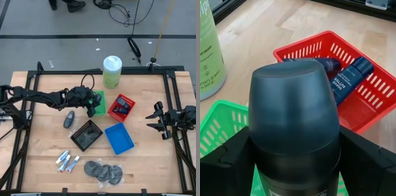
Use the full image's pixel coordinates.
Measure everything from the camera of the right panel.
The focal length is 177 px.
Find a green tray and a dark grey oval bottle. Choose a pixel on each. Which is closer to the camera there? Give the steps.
Green tray: at (210, 135), depth: about 19.0 cm
Dark grey oval bottle: at (294, 98), depth: about 7.2 cm
Depths: 7.2 < 19.0
Closer: dark grey oval bottle
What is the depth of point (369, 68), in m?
0.237
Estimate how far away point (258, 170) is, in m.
0.088
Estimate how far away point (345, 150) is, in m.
0.084
